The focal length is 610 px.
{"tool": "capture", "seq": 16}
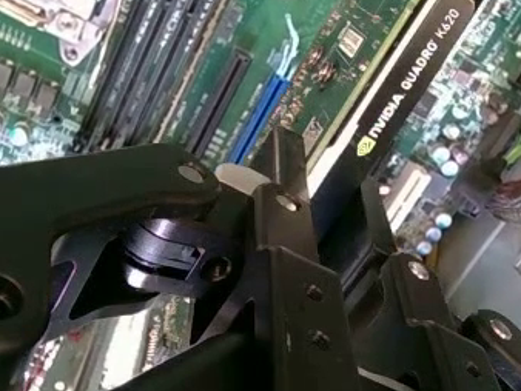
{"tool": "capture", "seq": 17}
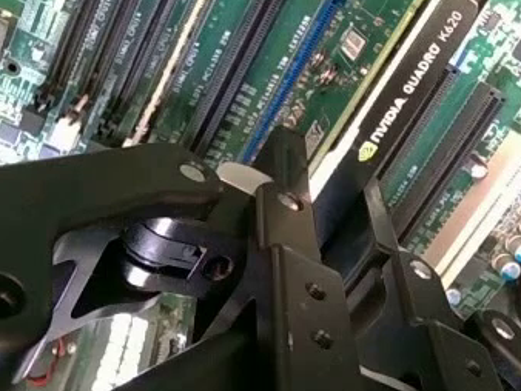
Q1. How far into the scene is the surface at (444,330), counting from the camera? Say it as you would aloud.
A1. one hundred millimetres

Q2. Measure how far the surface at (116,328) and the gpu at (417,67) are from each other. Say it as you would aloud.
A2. one hundred thirty-seven millimetres

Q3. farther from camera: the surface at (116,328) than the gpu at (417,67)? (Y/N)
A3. Y

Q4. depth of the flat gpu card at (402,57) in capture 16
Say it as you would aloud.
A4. one hundred twenty-seven millimetres

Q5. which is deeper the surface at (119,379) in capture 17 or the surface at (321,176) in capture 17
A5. the surface at (119,379) in capture 17

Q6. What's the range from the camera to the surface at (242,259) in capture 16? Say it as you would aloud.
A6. one hundred fourteen millimetres

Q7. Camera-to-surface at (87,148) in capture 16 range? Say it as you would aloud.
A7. two hundred eighty-six millimetres

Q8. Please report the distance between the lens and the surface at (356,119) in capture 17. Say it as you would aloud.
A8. one hundred forty-four millimetres

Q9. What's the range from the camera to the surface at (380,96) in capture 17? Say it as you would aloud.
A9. one hundred forty-three millimetres

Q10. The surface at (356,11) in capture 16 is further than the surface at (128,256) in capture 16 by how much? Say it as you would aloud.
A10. forty-six millimetres

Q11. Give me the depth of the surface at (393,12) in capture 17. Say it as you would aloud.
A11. one hundred forty-seven millimetres

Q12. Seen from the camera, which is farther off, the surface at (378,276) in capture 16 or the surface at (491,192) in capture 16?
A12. the surface at (491,192) in capture 16

